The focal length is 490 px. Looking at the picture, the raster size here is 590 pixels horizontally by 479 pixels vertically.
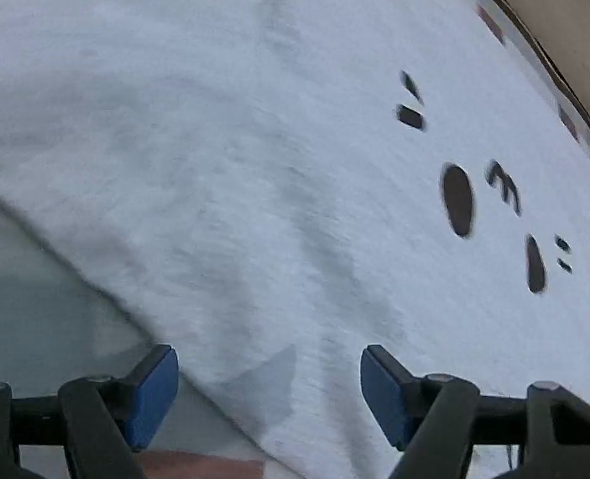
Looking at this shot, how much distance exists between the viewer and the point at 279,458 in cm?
17.6

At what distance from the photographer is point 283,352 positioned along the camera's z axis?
0.605 ft

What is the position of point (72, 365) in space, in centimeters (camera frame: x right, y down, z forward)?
(-6.9, 3.8, 13.7)

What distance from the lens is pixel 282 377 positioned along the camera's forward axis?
0.598 feet

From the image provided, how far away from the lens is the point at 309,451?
184mm

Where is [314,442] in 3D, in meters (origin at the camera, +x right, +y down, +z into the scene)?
(0.009, 0.082, 0.187)

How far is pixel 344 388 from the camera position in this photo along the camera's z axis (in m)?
0.200

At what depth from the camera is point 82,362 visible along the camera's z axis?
14.0 cm

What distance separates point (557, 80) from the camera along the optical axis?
0.501 m

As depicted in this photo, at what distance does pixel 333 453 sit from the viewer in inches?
7.53

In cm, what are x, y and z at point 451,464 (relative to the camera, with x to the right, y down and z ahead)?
(2.6, 3.6, 7.0)

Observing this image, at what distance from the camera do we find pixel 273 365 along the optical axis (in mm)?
181
